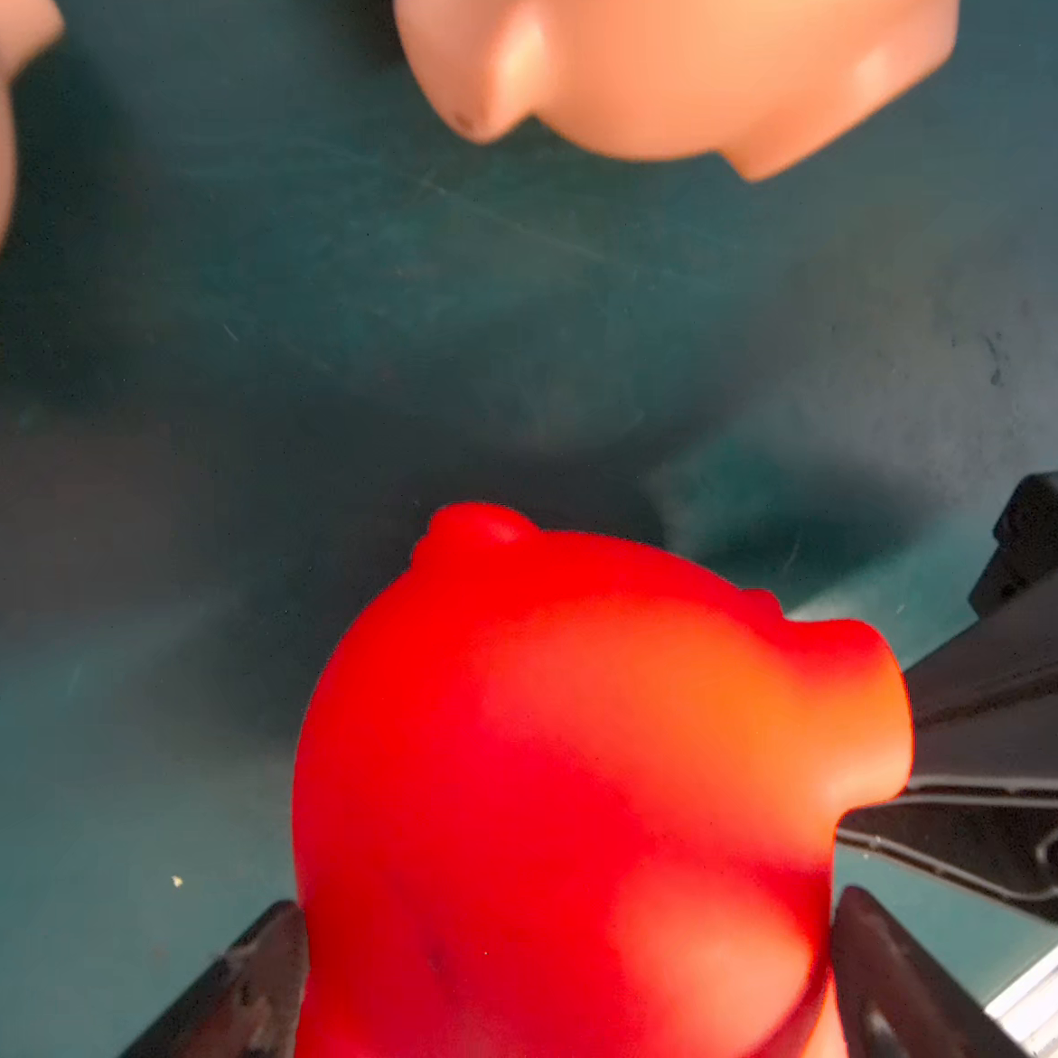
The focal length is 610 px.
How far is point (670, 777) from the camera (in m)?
0.083
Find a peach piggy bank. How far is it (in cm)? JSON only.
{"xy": [590, 751], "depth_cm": 8.3}
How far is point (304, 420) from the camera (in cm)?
13.7
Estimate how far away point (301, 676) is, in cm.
15.1
